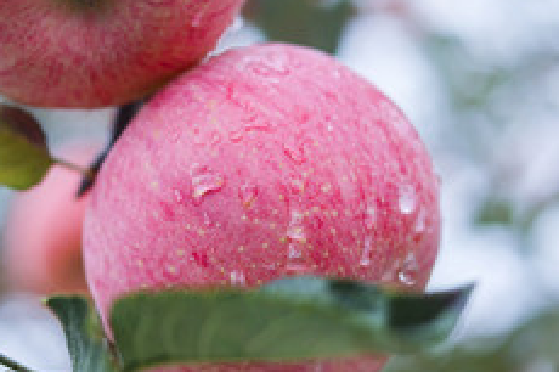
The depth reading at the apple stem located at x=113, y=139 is 408 mm.
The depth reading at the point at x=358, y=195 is 360 mm.
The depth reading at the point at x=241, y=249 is 353 mm.
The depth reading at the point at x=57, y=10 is 380 mm.
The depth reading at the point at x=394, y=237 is 366 mm.
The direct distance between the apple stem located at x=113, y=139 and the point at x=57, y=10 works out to 42 mm.
